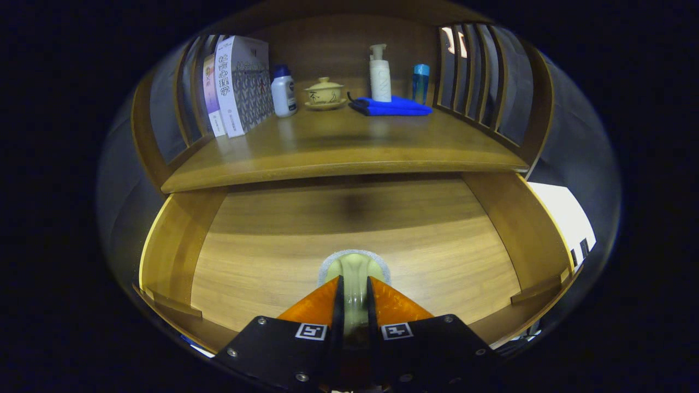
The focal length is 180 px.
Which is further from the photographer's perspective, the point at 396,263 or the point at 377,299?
the point at 396,263

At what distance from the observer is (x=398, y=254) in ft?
0.66

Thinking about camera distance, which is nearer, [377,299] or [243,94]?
[377,299]

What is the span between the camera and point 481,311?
0.421 feet

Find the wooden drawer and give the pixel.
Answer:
[175, 246]

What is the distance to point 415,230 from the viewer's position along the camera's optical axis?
227 millimetres

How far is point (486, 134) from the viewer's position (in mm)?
235

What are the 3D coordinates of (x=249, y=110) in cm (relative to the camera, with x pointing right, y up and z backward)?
(-18.4, 18.8, -23.1)

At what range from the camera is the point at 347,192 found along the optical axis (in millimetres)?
280

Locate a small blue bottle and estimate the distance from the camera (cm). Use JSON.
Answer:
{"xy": [420, 81], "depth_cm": 27.5}

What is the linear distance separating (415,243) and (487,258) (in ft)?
0.37

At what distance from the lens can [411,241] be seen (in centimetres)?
21.4

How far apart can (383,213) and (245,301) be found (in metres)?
0.23

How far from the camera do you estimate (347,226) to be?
23.3 centimetres

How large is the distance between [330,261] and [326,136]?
0.16 meters

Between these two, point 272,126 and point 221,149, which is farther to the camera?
point 272,126

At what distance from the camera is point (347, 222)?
23.7cm

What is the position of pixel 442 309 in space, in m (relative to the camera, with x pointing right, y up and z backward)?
(0.096, -0.132, -0.143)

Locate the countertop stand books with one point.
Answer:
(240, 81)

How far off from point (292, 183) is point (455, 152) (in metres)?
0.26

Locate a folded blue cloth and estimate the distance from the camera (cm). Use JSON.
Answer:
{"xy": [390, 107], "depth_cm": 26.3}

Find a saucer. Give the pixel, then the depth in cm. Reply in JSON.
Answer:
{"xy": [325, 106], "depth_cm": 29.5}

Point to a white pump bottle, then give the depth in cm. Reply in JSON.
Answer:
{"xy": [379, 73], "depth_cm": 27.0}
